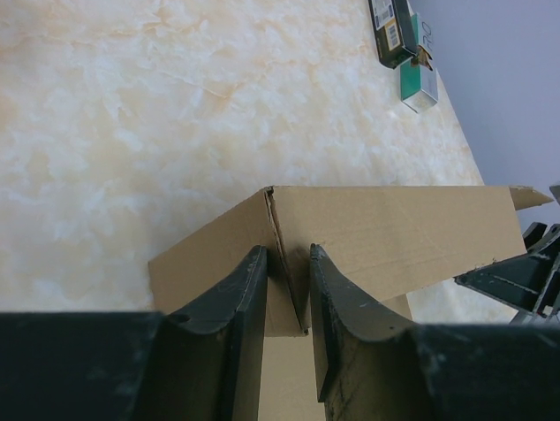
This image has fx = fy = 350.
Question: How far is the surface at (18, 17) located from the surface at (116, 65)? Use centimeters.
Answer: That's roughly 7.4 centimeters.

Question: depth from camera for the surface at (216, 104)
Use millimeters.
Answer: Roughly 366 millimeters.

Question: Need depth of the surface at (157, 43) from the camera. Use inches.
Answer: It's 13.6 inches away.

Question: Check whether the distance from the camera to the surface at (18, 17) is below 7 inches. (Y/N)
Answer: N

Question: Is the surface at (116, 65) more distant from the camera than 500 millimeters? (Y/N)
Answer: N

